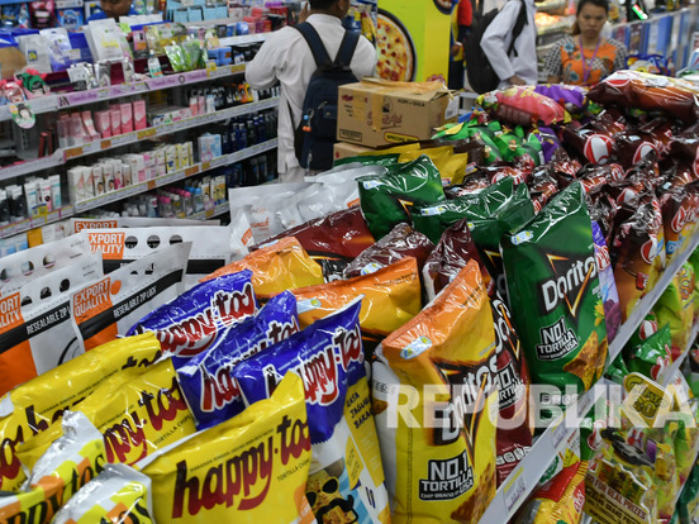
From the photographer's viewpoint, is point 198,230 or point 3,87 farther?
point 3,87

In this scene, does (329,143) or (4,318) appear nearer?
(4,318)

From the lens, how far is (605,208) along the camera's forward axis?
1.79 meters

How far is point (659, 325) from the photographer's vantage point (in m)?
2.31

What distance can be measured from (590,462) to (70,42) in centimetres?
349

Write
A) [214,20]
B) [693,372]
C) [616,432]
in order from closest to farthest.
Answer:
[616,432], [693,372], [214,20]

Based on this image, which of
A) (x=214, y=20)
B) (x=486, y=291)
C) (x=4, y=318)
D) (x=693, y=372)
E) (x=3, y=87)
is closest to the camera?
(x=4, y=318)

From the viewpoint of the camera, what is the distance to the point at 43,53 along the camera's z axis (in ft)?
13.4

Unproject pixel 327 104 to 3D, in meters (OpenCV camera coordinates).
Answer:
(-0.10, -0.72, 3.62)

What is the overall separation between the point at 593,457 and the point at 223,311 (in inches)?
46.7

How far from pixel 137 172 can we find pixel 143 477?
13.1 ft

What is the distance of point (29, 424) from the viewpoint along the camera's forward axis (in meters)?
0.88

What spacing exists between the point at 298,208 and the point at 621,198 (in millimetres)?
752

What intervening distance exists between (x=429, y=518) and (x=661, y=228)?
111 centimetres

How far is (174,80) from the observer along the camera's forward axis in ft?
14.9

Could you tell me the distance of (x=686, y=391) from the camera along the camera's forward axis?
251 centimetres

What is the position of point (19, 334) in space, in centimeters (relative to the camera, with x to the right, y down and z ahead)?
(-44, 10, 103)

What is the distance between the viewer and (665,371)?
87.6 inches

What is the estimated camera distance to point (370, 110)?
2729 mm

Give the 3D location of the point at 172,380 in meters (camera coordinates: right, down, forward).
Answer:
(-0.22, 0.15, 0.97)

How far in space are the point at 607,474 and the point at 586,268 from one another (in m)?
0.85

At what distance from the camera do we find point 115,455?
0.88 metres
